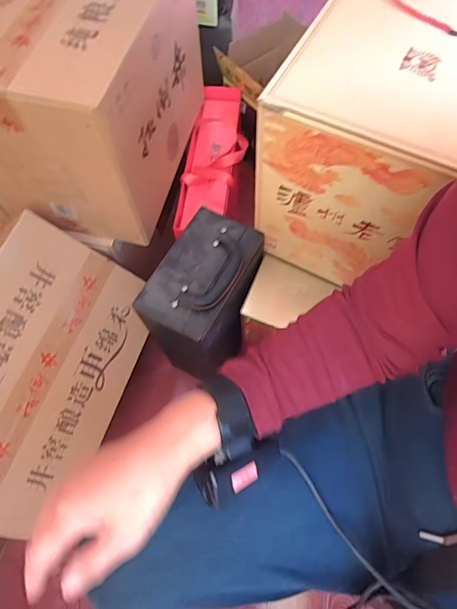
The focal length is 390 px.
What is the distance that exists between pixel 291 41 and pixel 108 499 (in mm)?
991

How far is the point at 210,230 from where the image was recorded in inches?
24.34

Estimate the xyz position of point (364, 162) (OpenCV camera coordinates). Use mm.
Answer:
(142, -147, 398)

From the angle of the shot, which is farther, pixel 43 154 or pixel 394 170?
pixel 43 154

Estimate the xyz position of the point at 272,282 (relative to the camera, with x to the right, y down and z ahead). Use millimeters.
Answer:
(75, -36, 647)

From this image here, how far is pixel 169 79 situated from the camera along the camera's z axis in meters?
0.65

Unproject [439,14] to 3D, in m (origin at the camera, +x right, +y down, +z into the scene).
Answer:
(0.243, -0.334, 0.436)

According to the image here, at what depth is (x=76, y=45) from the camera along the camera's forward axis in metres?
0.49

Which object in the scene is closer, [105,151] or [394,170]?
[394,170]

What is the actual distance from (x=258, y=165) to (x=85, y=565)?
439 mm

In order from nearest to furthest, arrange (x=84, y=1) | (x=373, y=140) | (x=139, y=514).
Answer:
(x=139, y=514) → (x=373, y=140) → (x=84, y=1)

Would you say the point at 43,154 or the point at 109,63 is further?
the point at 43,154

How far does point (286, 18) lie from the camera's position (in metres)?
0.82

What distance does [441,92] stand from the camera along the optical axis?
1.442 feet

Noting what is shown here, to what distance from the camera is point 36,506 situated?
58.5cm

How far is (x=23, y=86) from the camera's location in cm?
46.1

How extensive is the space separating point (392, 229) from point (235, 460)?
12.78 inches

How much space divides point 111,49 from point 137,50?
0.119 feet

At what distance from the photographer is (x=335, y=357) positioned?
312 millimetres

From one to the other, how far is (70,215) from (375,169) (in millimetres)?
518

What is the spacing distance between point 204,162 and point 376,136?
522mm

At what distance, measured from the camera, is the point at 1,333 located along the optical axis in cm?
58.3

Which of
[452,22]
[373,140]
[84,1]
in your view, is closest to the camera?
[373,140]
